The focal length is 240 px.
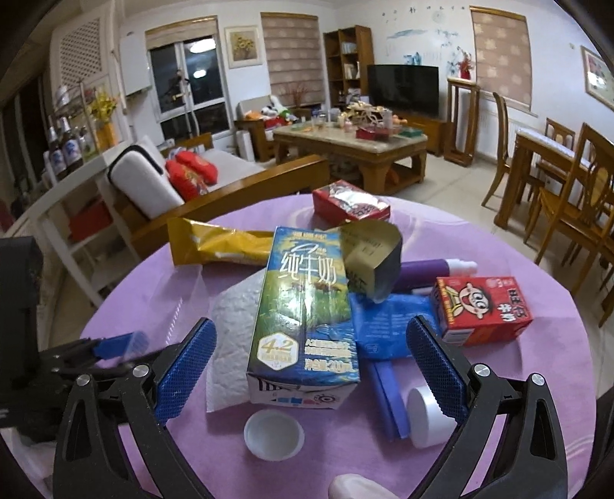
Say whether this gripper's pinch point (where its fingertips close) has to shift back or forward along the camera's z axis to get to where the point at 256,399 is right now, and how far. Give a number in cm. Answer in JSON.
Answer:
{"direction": "back", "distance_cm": 2.5}

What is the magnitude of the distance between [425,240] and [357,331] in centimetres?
16.8

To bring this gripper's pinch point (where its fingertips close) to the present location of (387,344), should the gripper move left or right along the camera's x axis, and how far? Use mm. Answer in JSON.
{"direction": "right", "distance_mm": 50}

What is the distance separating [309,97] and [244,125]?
148.9cm

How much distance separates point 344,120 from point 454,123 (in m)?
1.680

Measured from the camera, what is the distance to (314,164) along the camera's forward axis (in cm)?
97.0

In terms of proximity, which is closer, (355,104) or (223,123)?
(355,104)

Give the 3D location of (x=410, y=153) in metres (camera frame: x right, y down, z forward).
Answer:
(0.827, -0.843, 1.696)

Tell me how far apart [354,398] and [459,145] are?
348.1 centimetres

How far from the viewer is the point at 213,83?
8.623 ft

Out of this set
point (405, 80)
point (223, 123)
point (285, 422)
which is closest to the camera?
point (285, 422)

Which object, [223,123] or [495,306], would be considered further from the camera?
[223,123]

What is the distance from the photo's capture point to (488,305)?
0.472ft

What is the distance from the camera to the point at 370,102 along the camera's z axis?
313.8 cm

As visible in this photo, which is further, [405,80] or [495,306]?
[405,80]

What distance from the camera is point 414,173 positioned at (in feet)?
6.499

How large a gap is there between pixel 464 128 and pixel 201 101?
12.121 feet

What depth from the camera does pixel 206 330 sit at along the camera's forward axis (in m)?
0.097

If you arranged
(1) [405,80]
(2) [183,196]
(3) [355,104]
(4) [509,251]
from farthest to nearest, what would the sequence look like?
(1) [405,80] > (3) [355,104] > (2) [183,196] > (4) [509,251]

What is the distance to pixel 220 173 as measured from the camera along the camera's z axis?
1668mm

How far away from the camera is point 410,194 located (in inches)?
73.33

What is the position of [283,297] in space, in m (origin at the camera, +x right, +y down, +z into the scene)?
(-0.013, 0.021, 0.119)

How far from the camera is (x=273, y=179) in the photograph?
896 mm

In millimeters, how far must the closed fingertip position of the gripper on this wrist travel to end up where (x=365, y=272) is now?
48

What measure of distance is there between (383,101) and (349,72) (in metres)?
0.923

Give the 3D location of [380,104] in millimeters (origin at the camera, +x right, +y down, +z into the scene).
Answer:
(1113, -2349, 3024)

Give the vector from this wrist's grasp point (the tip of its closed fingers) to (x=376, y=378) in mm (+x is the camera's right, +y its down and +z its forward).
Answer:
(42, 41, 6)
